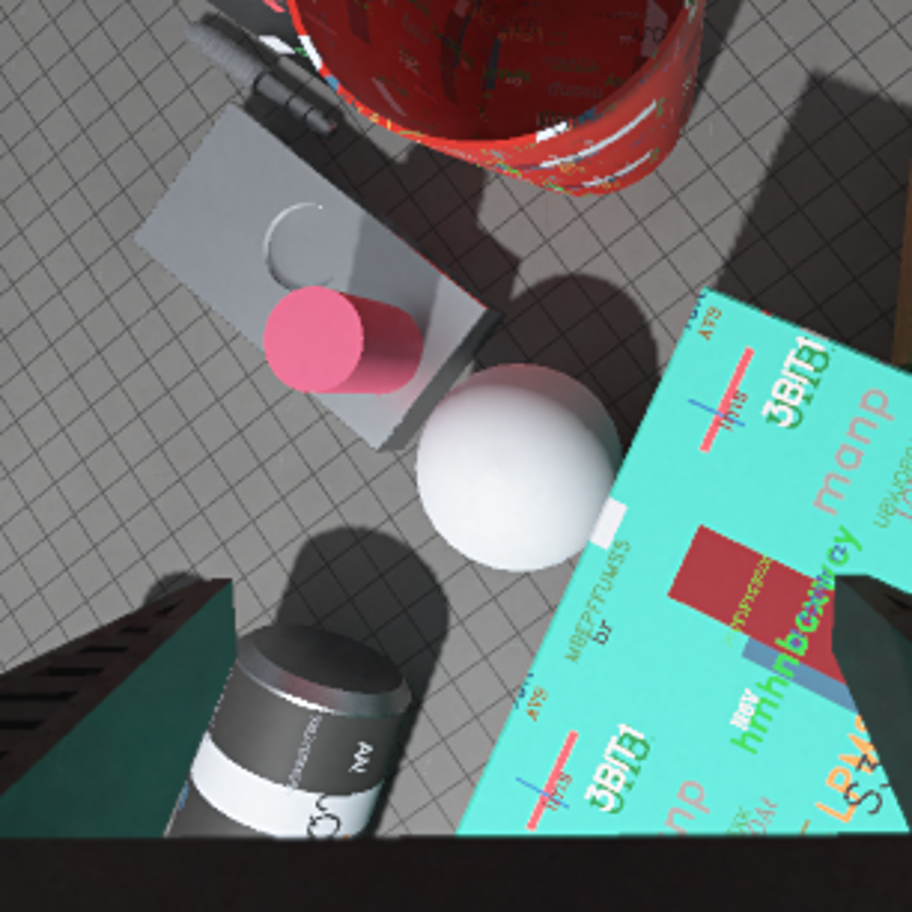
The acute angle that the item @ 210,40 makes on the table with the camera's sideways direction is 36 deg.
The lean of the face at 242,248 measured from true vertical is 90 deg.
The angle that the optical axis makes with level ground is 73 deg.
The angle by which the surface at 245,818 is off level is 3 deg.
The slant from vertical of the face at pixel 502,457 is 81 deg.
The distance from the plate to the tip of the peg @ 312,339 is 4.7 centimeters.
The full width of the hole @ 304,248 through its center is 2.6 centimeters.
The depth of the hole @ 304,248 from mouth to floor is 0.3 centimeters.
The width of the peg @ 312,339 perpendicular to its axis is 2.6 centimeters.
